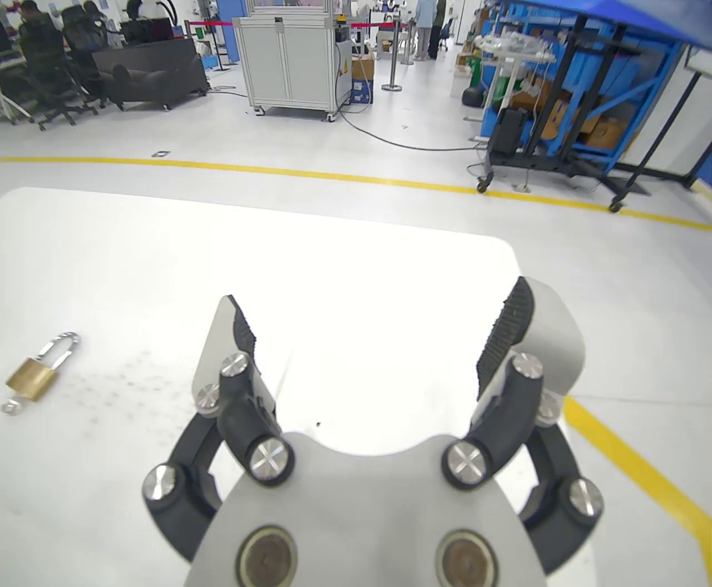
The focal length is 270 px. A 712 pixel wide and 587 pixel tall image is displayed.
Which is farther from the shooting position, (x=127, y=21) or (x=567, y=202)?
(x=127, y=21)

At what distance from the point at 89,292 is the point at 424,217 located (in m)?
1.611

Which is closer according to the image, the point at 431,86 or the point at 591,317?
the point at 591,317

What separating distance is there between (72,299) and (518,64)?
10.507 ft

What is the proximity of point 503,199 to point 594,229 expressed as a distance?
56.9 centimetres

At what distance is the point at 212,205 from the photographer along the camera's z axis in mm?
462

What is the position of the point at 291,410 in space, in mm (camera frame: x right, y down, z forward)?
(-60, 119, 244)

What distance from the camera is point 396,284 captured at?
0.348 m

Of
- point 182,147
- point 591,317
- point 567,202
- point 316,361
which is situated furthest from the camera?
point 182,147

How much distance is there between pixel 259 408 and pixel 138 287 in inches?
14.47

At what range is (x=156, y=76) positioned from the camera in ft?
8.742

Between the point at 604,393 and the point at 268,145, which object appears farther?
the point at 268,145

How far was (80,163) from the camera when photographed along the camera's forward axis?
7.029 feet

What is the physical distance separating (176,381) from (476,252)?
1.336ft

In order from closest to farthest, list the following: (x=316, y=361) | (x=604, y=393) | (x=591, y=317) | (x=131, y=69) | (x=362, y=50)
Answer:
(x=316, y=361) < (x=604, y=393) < (x=591, y=317) < (x=131, y=69) < (x=362, y=50)

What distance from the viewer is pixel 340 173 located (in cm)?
204.6

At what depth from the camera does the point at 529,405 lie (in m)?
0.068

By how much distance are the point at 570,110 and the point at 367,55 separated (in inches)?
99.91

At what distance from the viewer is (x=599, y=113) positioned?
183.0cm

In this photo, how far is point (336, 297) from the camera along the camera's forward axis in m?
0.333

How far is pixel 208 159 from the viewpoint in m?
2.160

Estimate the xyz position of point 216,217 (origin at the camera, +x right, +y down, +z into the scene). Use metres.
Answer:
(-0.233, -0.109, 0.440)

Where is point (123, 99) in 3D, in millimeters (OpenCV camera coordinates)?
(-2673, -2095, 2803)
